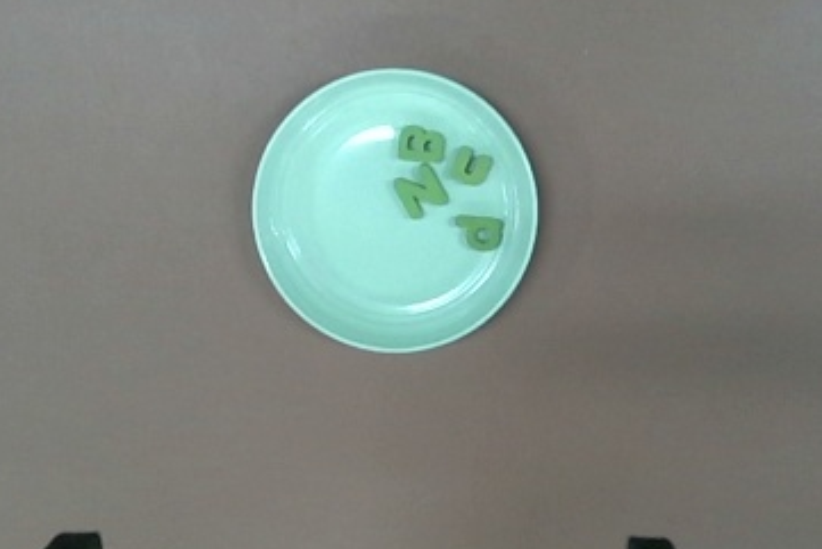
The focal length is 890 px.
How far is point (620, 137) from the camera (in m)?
0.625
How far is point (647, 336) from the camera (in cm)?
64.9
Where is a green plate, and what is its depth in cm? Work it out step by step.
Position in the image: (333, 256)
Opposite edges: (251, 210), (538, 210)
Span in pixels = 538 - 251 = 287 px
Real span ≈ 20.1 cm
Depth = focal length * real span / span in pixels = 890 * 20.1 / 287 = 62.3 cm
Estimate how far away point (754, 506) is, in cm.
66.8
